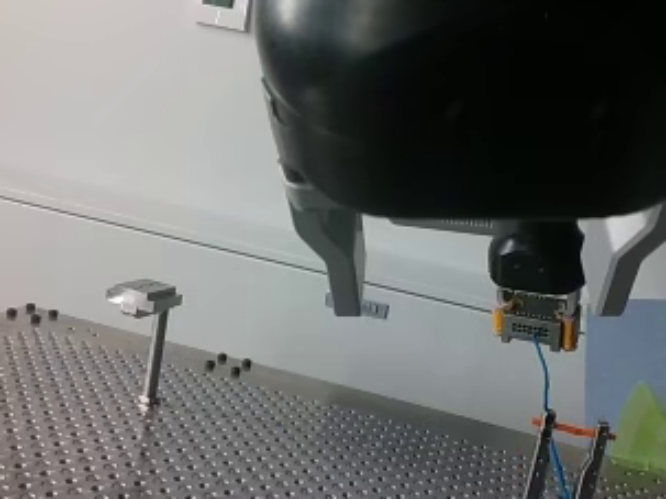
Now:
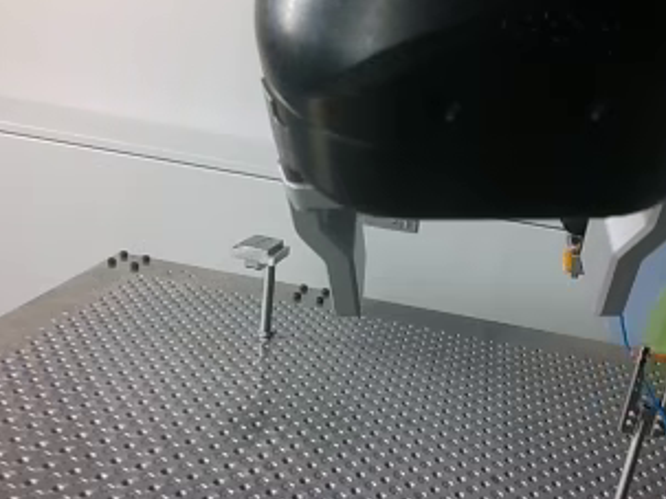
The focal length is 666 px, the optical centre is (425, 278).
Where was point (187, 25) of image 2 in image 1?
[177, 100]
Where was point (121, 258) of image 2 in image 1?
[27, 310]
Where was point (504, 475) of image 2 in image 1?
out of view
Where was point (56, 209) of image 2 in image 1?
[10, 272]
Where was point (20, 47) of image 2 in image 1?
[11, 113]
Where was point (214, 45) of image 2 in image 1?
[201, 121]
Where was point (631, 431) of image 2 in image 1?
out of view
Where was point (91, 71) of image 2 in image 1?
[76, 140]
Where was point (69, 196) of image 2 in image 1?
[25, 259]
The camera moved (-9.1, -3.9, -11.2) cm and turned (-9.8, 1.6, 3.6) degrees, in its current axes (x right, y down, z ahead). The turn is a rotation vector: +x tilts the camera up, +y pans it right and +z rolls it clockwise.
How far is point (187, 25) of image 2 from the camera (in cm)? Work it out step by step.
Same point in image 1: (177, 100)
Lens distortion: small
Without the rotation = (177, 100) rotated by (9.8, -1.6, -3.6) degrees = (124, -14)
Disparity in x = 124 - 187 = -63 px
Pixels from centre = 124 - 425 = -301 px
Depth = (focal length * move right - pixels from centre * move ahead) / disparity = (666 * (-9.1) - (-301) * (-11.2)) / (-63) = (-6060.6 - 3371.2) / (-63) = -9431.8 / (-63) = 149.7 cm
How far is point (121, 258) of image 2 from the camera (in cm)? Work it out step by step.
Same point in image 1: (27, 310)
Lens distortion: small
Without the rotation = (27, 310) rotated by (9.8, -1.6, -3.6) degrees = (-1, 221)
Disparity in x = -1 - 121 = -122 px
Pixels from centre = -1 - 425 = -426 px
Depth = (focal length * move right - pixels from centre * move ahead) / disparity = (666 * (-9.1) - (-426) * (-11.2)) / (-122) = (-6060.6 - 4771.2) / (-122) = -10831.8 / (-122) = 88.8 cm
